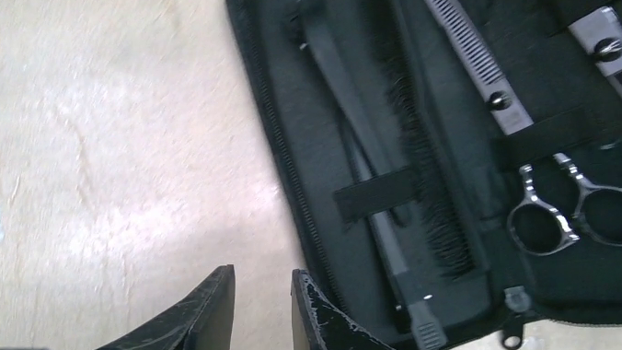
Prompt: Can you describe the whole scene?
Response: A black case lies on a pale, speckled surface, holding a dark comb, metal scissor-type tools and a long, slim tool under straps. Two dark gripper fingers reach in from the bottom edge of the photo.

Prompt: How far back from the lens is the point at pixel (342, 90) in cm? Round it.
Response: 19cm.

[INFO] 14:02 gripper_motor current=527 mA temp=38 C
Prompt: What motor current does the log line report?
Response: 527 mA

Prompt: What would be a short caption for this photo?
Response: Hairdressing tools in a black case

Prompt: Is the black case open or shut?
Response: Open

